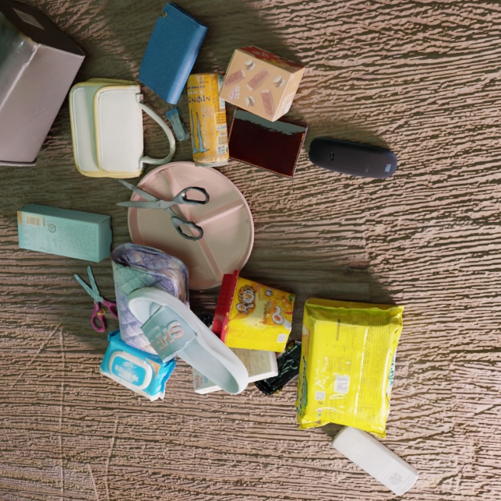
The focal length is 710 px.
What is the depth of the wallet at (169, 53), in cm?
112.0
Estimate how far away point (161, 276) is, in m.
1.216
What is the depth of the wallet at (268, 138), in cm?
114.2
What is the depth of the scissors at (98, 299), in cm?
134.9
